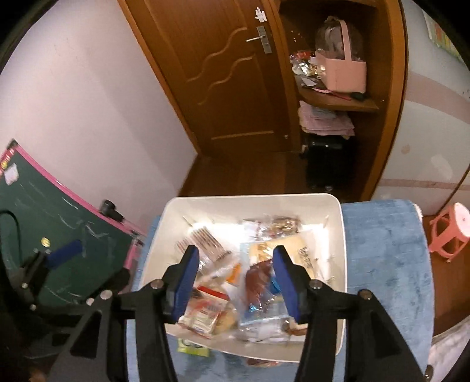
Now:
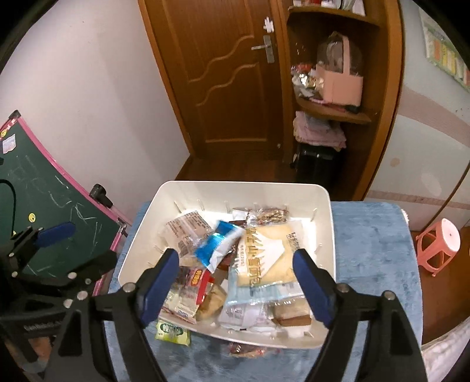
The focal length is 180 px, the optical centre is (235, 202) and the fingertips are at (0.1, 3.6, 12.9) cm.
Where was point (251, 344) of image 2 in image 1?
[265, 360]
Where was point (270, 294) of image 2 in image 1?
[283, 310]
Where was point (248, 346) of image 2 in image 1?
[263, 360]
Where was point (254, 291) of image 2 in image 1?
[267, 307]
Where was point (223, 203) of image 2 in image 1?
[233, 215]
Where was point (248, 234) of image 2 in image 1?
[259, 251]
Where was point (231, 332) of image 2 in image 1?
[247, 344]
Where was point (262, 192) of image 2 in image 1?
[271, 203]
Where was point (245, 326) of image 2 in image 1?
[260, 338]
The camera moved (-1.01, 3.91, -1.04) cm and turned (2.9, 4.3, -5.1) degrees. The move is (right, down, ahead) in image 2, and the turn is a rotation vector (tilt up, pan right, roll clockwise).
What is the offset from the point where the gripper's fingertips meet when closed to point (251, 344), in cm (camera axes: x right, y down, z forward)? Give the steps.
In image 1: (265, 360)
Lens distortion: too large to triangulate
Depth by eye ≈ 17.8 cm
Right of the camera ≈ 2.0 cm
Down from the camera ≈ 18.4 cm
Offset = (right, down, depth) - fingertips = (2.0, 18.4, 17.8) - (0.1, 3.6, 12.9) = (1.9, 14.8, 4.9) cm
Between the fingers? no
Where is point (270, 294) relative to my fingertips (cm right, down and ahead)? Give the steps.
In image 1: (283, 310)
Lens distortion: too large to triangulate
Depth by eye ≈ 20.0 cm
Right of the camera ≈ 4.4 cm
Down from the camera ≈ 11.4 cm
Offset = (right, down, depth) - fingertips = (4.4, 11.4, 20.0) - (0.1, 3.6, 12.9) = (4.3, 7.8, 7.1) cm
Between the fingers? no
